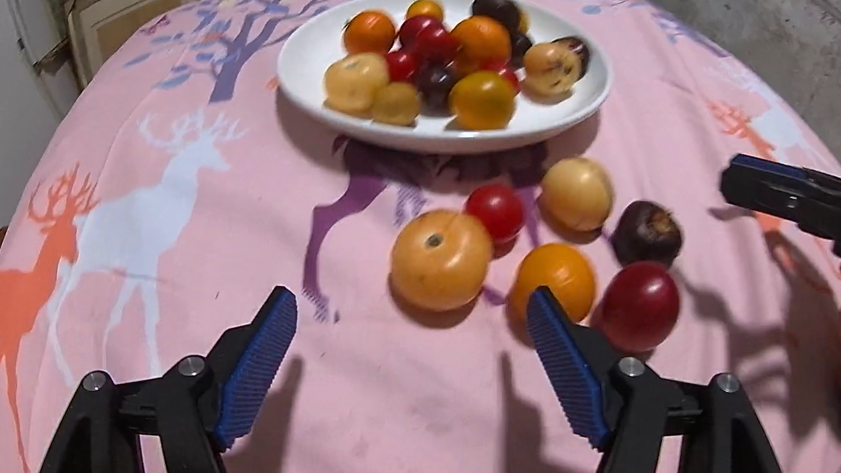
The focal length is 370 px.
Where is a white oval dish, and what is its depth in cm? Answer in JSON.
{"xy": [314, 48], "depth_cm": 28.7}
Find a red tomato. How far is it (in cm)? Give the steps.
Pixel: (497, 205)
Opposite edges: (477, 188), (518, 232)
Apparent size = sqrt((518 - 477)^2 + (232 - 188)^2) = 60 px
Actual size ≈ 2.9 cm
Depth = focal length * actual size / apparent size = 370 * 2.9 / 60 = 17.9 cm
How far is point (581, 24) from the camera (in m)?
0.379
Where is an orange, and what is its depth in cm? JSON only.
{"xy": [557, 267], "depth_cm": 13.4}
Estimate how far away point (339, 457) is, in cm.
11.1
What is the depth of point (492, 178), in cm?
20.9
